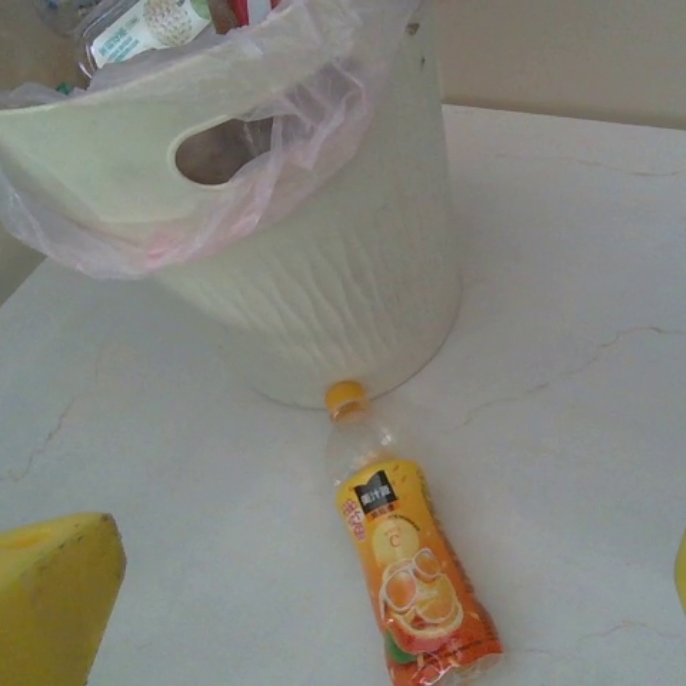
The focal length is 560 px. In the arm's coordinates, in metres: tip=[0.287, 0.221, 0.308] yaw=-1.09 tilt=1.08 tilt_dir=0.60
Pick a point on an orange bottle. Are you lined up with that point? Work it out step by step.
Orange bottle: at (439, 632)
Spot straight below the gripper: (500, 667)
Gap right in the picture ≈ -0.030 m
Gap up in the picture ≈ 0.014 m
Picture right, in the arm's axes = (cos(yaw), sin(yaw)) = (cos(-1.09), sin(-1.09)) = (0.462, -0.887)
Picture up, in the arm's axes = (-sin(yaw), cos(yaw)) = (0.887, 0.462)
Move = gap right × picture right + gap up × picture up = -0.030 × (0.462, -0.887) + 0.014 × (0.887, 0.462) = (-0.001, 0.033) m
Goal = tip + move = (0.287, 0.221) + (-0.001, 0.033) = (0.286, 0.254) m
Distance to move = √((-0.001)² + 0.033²) = 0.033 m
Lined up (within 0.02 m)? 0.033 ≥ 0.02, so no
